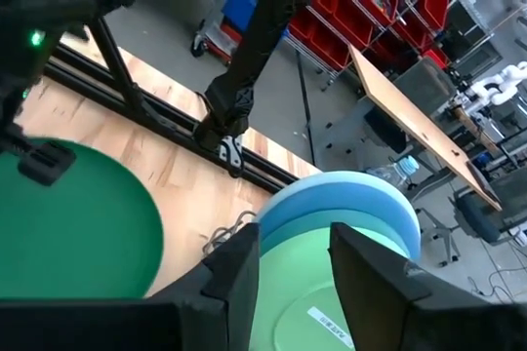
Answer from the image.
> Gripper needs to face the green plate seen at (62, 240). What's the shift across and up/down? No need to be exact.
left by 253 mm, then down by 154 mm
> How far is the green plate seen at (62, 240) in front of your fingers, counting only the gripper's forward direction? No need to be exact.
240 mm
